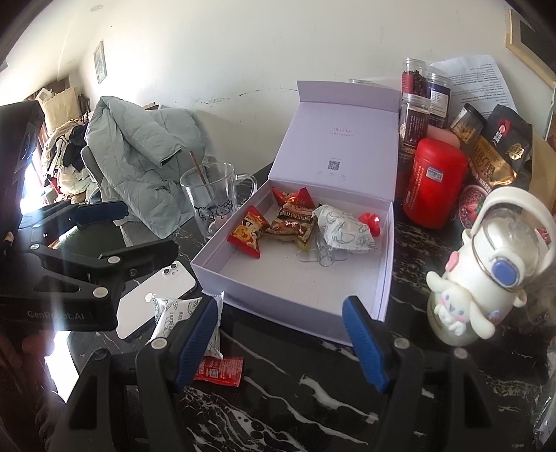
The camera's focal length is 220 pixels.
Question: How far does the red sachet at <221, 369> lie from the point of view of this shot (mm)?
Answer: 192

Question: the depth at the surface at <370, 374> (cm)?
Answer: 6.7

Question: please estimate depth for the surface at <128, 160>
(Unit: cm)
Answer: 65.5

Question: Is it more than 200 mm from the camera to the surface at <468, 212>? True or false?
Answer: true

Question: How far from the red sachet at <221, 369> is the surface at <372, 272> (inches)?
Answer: 9.1

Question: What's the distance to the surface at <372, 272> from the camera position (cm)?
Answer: 28.5

